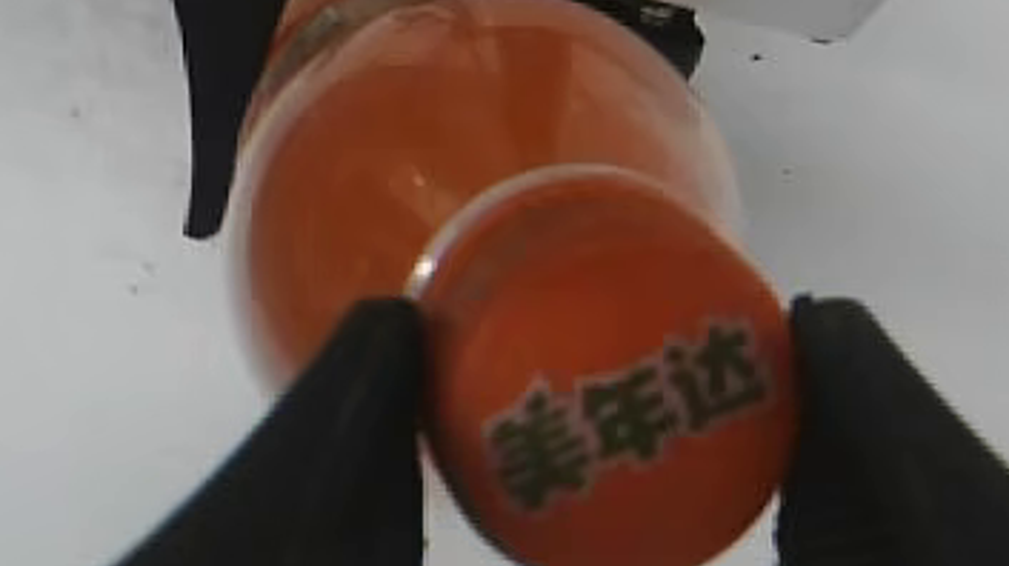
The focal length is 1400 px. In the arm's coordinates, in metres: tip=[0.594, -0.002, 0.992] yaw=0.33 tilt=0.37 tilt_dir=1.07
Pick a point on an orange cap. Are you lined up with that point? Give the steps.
Orange cap: pixel (607, 413)
Spot straight below the gripper: (610, 406)
Error right in the picture ~ -0.004 m
Error up in the picture ~ 0.007 m
Picture right, in the arm's axes = (cos(yaw), sin(yaw)) = (cos(0.33), sin(0.33)) = (0.946, 0.324)
Picture up, in the arm's axes = (-sin(yaw), cos(yaw)) = (-0.324, 0.946)
Move = error right * picture right + error up * picture up = -0.004 * (0.946, 0.324) + 0.007 * (-0.324, 0.946) = (-0.006, 0.005) m
Target = tip + move = (0.594, -0.002) + (-0.006, 0.005) = (0.588, 0.003) m
Distance to move = sqrt((-0.006)**2 + 0.005**2) = 0.008 m
Lined up (within 0.02 m)? 0.008 < 0.02, so yes
